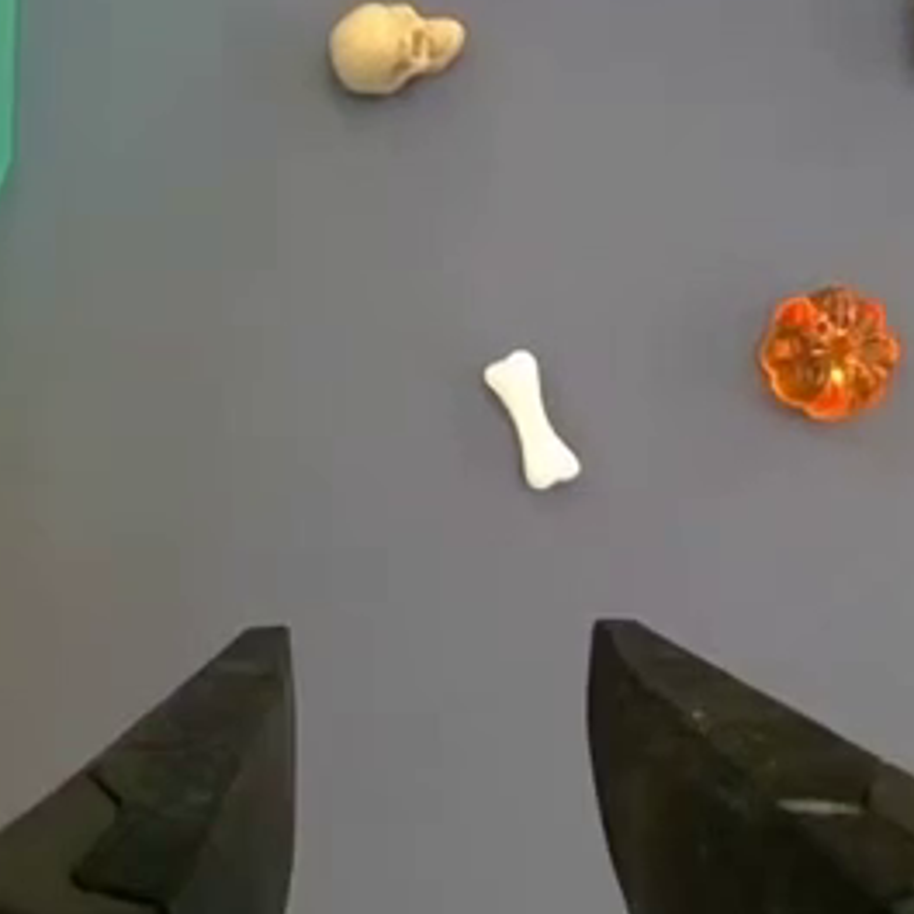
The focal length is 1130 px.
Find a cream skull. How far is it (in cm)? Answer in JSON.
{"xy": [389, 43], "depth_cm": 20.4}
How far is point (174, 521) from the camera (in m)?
0.204
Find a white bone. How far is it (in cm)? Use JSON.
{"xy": [514, 379], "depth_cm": 20.5}
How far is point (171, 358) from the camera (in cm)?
20.8
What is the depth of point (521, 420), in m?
0.204
